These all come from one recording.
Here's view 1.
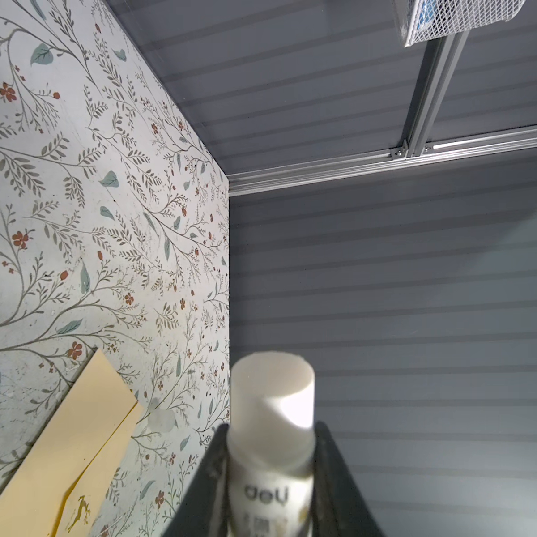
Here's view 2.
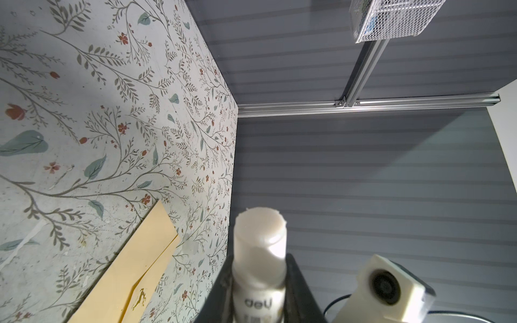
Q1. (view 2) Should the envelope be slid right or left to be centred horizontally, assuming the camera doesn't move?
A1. Right.

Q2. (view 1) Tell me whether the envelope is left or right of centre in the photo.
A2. Left.

